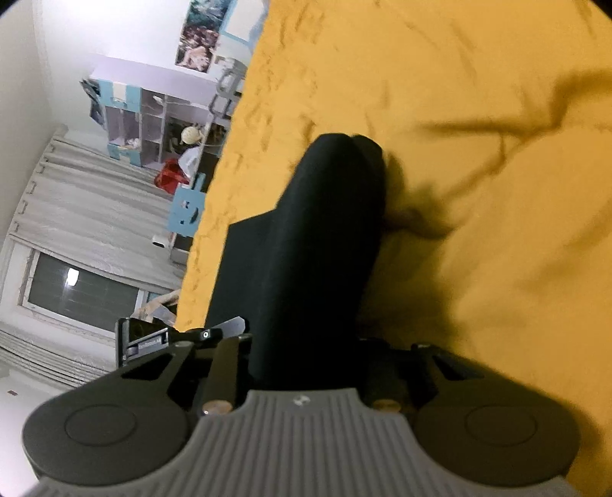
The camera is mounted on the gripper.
Question: What's the z-distance of point x=165, y=52 from the camera?
Answer: 165 centimeters.

Question: Where in the image do you see a curtain, and how far from the camera (in centimeters)?
Answer: x=77, y=199, 229 centimeters

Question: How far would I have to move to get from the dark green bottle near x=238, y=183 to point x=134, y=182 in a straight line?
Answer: Dark green bottle not found.

Question: In this picture, how far from the camera is point x=64, y=250?
Answer: 213 centimeters.

